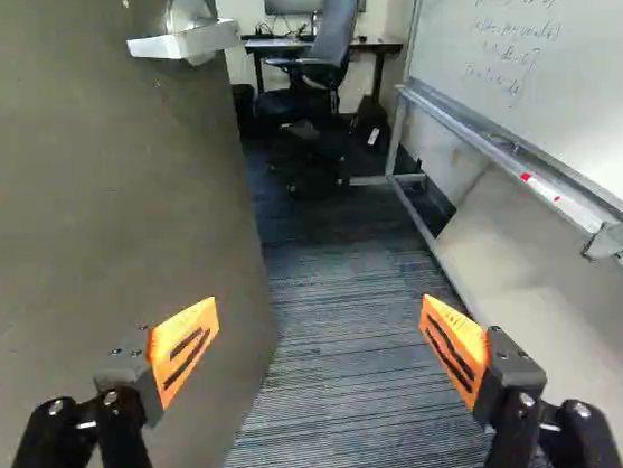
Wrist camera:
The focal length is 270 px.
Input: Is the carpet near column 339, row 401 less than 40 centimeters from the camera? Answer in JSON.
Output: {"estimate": false}
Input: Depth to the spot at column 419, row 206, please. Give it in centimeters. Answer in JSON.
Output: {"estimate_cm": 176.7}
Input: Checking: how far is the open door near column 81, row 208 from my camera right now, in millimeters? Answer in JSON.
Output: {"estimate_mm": 285}
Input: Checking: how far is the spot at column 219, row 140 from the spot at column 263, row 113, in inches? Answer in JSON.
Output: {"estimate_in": 53.1}
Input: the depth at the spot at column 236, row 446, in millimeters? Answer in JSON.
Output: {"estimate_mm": 811}
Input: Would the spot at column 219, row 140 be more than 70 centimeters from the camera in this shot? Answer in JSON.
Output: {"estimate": false}
